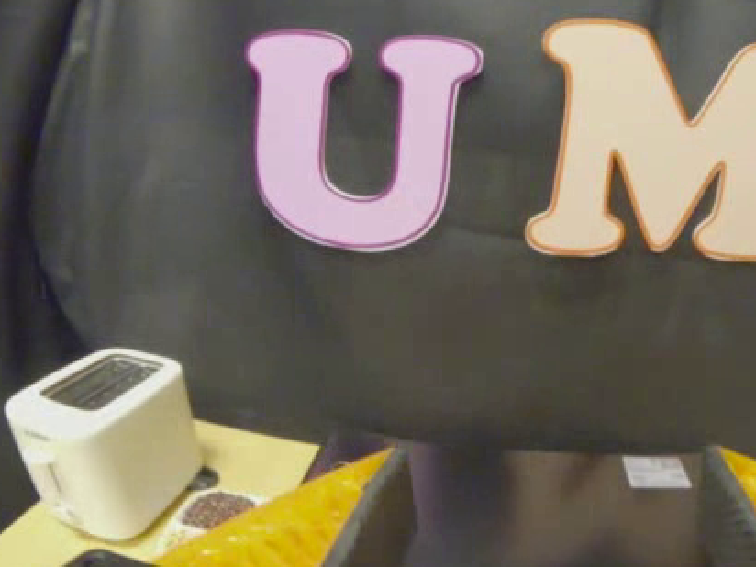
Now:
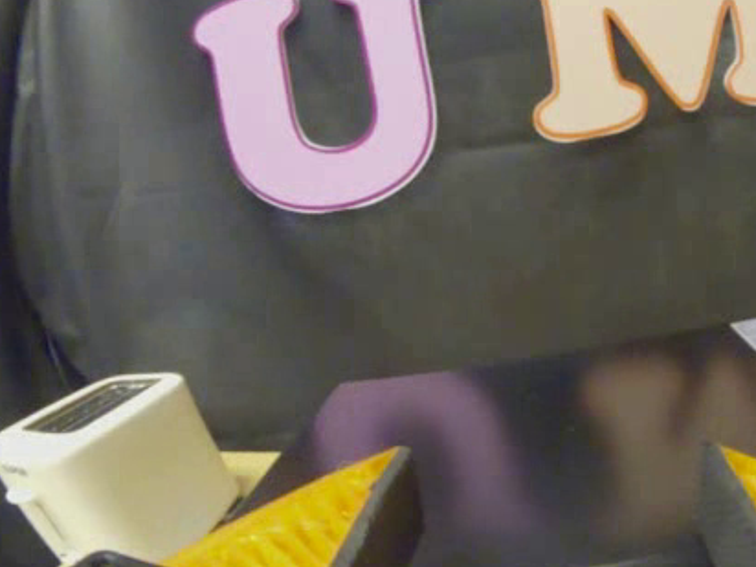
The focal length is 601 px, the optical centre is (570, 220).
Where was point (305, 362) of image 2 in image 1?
[280, 358]
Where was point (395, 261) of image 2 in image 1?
[373, 305]
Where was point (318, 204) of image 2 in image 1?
[324, 237]
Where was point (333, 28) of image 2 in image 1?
[376, 90]
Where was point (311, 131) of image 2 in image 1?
[334, 174]
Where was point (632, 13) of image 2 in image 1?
[635, 158]
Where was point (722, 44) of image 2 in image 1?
[702, 201]
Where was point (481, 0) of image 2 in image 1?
[512, 105]
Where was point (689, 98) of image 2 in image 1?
[659, 240]
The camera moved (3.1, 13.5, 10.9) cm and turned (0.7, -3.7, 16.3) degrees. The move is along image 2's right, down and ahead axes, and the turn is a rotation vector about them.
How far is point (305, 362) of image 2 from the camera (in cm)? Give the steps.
In image 1: (280, 358)
Lens distortion: too large to triangulate
Depth by eye ≈ 62.5 cm
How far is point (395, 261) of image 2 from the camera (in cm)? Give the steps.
In image 1: (373, 305)
Lens distortion: too large to triangulate
Depth by eye ≈ 60.7 cm
